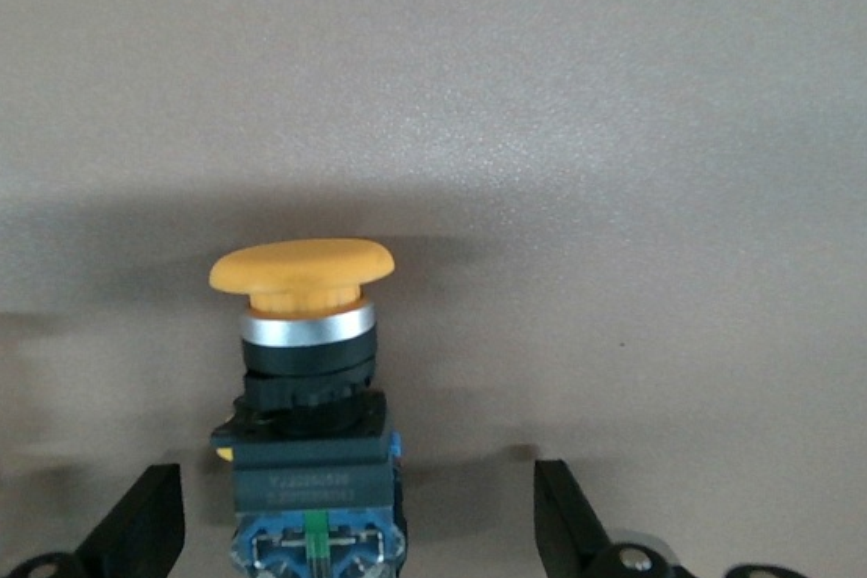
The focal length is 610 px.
- Please estimate the real-world length of the yellow cap near (294, 278), taking its longest visible dimension.
- approximately 3.7 cm
